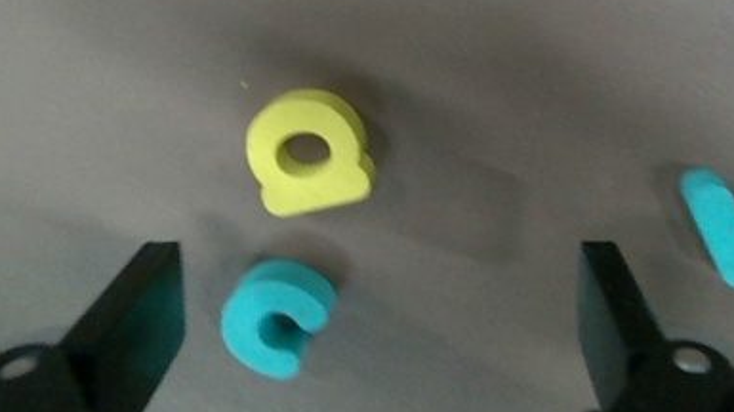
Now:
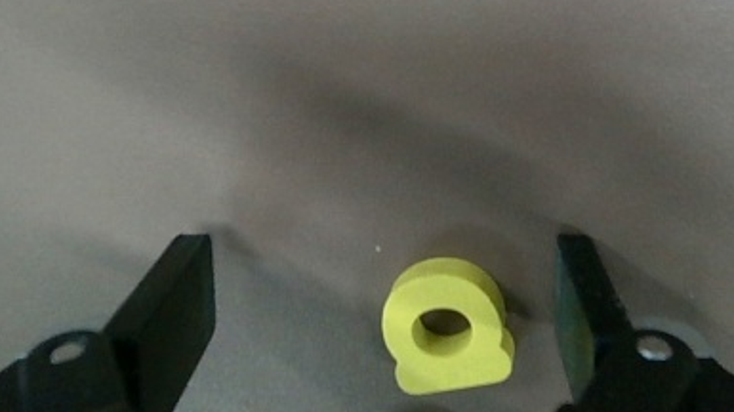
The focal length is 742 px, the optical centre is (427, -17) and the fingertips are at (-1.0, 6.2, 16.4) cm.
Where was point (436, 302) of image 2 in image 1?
[296, 126]
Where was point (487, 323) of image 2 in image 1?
[344, 144]
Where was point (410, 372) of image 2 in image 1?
[276, 193]
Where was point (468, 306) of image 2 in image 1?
[326, 128]
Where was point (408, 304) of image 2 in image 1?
[271, 131]
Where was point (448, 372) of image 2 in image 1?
[311, 192]
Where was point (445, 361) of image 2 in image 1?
[308, 182]
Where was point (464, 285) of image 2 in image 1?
[322, 109]
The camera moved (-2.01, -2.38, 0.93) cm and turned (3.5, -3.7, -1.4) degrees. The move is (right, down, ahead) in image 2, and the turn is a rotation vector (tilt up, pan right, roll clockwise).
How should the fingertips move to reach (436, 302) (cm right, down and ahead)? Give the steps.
In image 1: (296, 126)
Lens distortion: small
Corrected for the turn = (296, 126) rotated by (-3.5, 3.7, 1.4) degrees = (339, 169)
Disparity in y = 169 - 302 = -133 px
Pixels from centre = 169 - (-17) = 186 px
Depth = (focal length * move down - pixels from centre * move ahead) / disparity = (742 * (-2.38) - 186 * 0.93) / (-133) = (-1765.96 - 172.98) / (-133) = -1938.94 / (-133) = 14.6 cm
Right of the camera = (x - centre x) * depth / focal length = (436 - 427) * 14.6 / 742 = 0.2 cm
Down from the camera = (y - centre y) * depth / focal length = (302 - (-17)) * 14.6 / 742 = 6.3 cm
Offset = (right, down, depth) - fingertips = (0.2, 6.3, 14.6) - (-1.0, 6.2, 16.4) = (1.2, 0.1, -1.8) cm
If I closed now, would that point be between the fingertips? yes
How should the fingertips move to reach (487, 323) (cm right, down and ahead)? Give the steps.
In image 1: (344, 144)
Lens distortion: small
Corrected for the turn = (344, 144) rotated by (-3.5, 3.7, 1.4) degrees = (387, 190)
Disparity in y = 190 - 323 = -133 px
Pixels from centre = 190 - (-17) = 207 px
Depth = (focal length * move down - pixels from centre * move ahead) / disparity = (742 * (-2.38) - 207 * 0.93) / (-133) = (-1765.96 - 192.51) / (-133) = -1958.47 / (-133) = 14.7 cm
Right of the camera = (x - centre x) * depth / focal length = (487 - 427) * 14.7 / 742 = 1.2 cm
Down from the camera = (y - centre y) * depth / focal length = (323 - (-17)) * 14.7 / 742 = 6.7 cm
Offset = (right, down, depth) - fingertips = (1.2, 6.7, 14.7) - (-1.0, 6.2, 16.4) = (2.2, 0.5, -1.7) cm
If I closed now, would that point be between the fingertips? maybe
